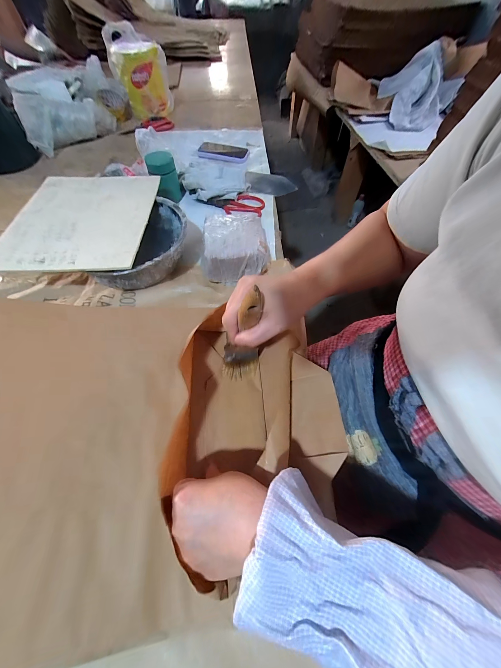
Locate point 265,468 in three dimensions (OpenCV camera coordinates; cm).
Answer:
(1.5, 13.7, 24.0)

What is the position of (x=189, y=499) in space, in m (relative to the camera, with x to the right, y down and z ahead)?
(-0.051, 0.139, 0.198)

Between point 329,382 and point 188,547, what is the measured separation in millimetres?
225

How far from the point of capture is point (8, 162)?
0.704 metres

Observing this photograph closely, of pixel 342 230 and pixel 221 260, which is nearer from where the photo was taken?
pixel 221 260

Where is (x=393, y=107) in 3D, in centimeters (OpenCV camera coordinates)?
(71.0, -112.2, 117.1)

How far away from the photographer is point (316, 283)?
0.269 metres

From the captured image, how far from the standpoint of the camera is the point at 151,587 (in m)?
0.211

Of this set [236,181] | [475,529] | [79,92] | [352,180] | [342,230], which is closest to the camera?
[475,529]

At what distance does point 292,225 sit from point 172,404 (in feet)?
5.201

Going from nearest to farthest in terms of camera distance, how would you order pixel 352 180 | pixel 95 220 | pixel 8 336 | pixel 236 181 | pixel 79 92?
pixel 8 336
pixel 95 220
pixel 236 181
pixel 79 92
pixel 352 180

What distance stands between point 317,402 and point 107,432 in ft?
0.850

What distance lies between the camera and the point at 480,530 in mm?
262

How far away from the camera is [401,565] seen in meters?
0.155

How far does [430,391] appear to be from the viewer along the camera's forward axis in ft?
0.644

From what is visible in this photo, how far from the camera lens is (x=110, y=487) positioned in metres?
0.251

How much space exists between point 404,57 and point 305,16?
26.44 inches

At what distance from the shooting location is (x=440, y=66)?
3.787 feet

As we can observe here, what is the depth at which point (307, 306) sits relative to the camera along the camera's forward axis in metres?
0.265

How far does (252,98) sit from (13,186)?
997 mm

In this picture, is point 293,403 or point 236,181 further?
point 236,181

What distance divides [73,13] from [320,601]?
2489 millimetres

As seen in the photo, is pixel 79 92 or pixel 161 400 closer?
pixel 161 400
